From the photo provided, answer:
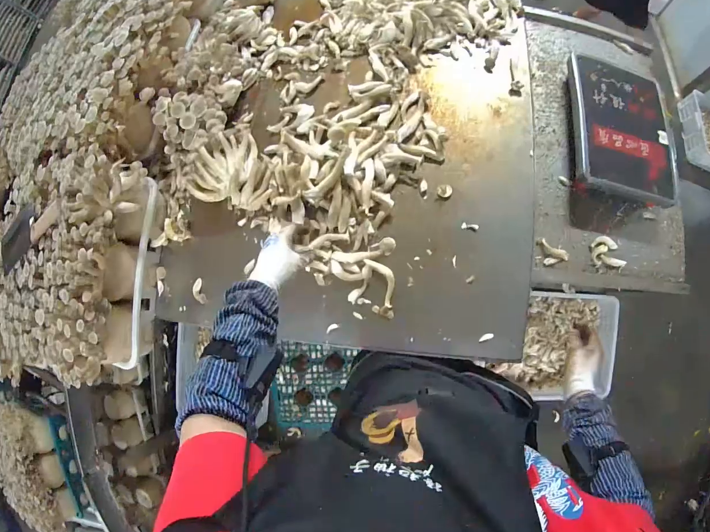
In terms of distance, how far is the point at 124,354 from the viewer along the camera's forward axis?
0.721 m

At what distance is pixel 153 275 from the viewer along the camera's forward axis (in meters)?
0.738

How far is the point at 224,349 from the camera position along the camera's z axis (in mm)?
432

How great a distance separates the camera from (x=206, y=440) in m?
0.312

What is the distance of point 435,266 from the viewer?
2.144 ft

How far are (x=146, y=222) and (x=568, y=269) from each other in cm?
100.8

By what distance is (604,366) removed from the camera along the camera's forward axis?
1073 mm

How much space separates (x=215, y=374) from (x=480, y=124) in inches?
26.19

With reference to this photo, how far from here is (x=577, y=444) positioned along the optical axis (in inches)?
15.15

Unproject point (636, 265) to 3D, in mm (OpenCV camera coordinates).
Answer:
(740, -17, 708)

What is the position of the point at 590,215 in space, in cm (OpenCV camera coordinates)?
(59.8, -14.4, 74.7)

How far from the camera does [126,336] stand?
72.3cm

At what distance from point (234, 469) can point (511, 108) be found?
31.02 inches

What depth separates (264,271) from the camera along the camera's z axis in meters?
0.542

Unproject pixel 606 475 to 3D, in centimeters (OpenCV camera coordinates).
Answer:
(34.3, 28.6, 32.4)
